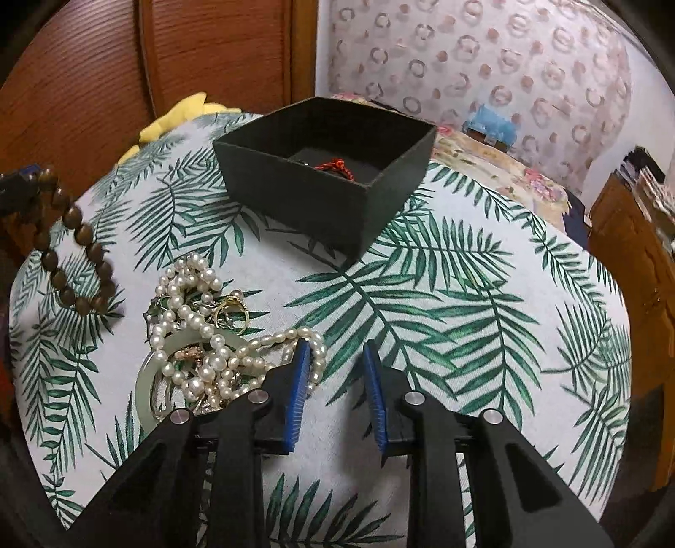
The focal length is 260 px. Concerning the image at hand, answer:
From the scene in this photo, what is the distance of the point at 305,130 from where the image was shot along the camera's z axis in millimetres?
228

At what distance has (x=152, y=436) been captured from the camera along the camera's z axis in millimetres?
53

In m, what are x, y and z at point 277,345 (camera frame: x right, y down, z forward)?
(-0.030, 0.032, 0.132)

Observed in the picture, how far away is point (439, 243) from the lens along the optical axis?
0.576 feet

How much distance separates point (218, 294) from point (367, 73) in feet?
7.233

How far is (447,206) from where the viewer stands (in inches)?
7.94

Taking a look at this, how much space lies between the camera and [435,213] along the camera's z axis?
195mm

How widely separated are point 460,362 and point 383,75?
216.6 cm

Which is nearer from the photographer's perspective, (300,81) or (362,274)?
(362,274)

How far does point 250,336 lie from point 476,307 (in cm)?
13.5

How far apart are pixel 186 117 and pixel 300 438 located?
74.1 centimetres

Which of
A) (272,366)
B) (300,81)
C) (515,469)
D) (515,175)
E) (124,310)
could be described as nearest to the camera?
(515,469)

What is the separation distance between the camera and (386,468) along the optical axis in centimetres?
9.7

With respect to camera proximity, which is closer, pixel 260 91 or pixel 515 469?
pixel 515 469

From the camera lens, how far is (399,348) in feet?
0.431

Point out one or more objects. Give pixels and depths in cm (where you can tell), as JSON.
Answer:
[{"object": "palm-leaf cloth", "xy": [464, 295], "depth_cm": 15.1}, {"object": "pale jade bangle", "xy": [146, 380]}, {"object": "open black box", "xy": [325, 169]}]

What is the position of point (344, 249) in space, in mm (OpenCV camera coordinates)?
(6, -22, 160)

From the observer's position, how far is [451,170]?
238 mm
